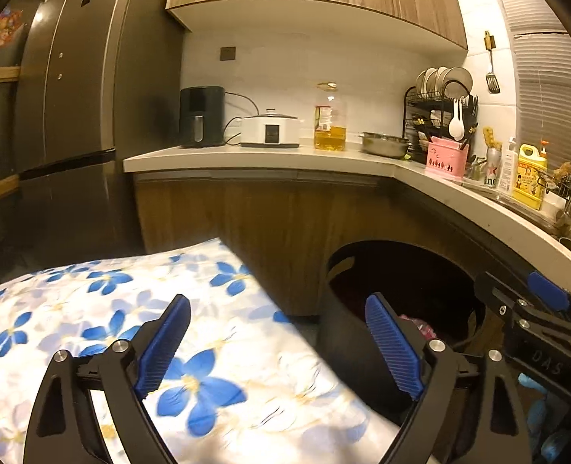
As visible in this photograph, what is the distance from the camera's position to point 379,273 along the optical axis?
1.230 ft

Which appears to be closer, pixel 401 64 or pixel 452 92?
pixel 452 92

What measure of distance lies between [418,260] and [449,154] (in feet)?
1.838

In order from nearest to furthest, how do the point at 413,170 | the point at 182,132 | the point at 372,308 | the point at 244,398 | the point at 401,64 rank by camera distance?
the point at 372,308, the point at 244,398, the point at 413,170, the point at 182,132, the point at 401,64

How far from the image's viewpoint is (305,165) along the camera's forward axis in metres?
0.746

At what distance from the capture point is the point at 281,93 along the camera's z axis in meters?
1.132

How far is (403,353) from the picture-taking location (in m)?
0.069

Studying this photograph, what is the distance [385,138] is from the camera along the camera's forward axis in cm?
103.0

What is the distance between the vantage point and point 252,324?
293 millimetres

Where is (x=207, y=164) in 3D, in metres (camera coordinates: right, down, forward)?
(-0.257, -0.225, 0.729)

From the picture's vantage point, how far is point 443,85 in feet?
2.521

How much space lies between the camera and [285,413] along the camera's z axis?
172 mm

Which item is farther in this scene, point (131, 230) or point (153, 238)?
point (153, 238)

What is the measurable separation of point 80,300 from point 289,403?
1.135 feet

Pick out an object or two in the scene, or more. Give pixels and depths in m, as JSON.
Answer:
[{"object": "blue-flowered cloth", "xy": [210, 390], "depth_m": 0.185}]

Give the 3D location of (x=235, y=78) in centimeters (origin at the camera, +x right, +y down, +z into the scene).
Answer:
(-26.6, -84.7, 107.9)

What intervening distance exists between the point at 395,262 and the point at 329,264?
5.68 inches

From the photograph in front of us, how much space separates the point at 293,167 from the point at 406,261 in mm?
501
